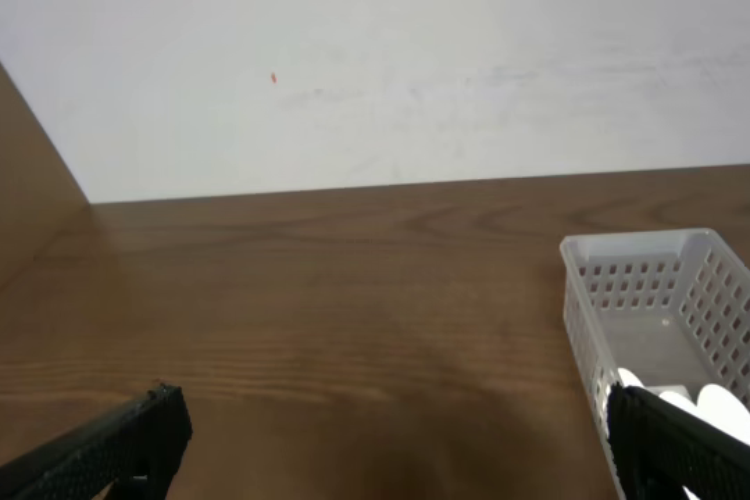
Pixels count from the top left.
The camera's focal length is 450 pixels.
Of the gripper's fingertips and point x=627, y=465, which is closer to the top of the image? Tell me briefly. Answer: The gripper's fingertips are nearer the top of the image than point x=627, y=465.
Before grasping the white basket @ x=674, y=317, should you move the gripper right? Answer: Yes
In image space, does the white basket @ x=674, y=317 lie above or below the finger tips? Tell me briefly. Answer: The white basket @ x=674, y=317 appears above the finger tips in the picture.
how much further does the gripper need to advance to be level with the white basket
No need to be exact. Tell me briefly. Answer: About 0.28 m along the axis.
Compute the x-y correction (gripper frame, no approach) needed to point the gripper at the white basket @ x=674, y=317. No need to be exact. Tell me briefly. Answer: Move the gripper 0.26 m right and 0.17 m down.
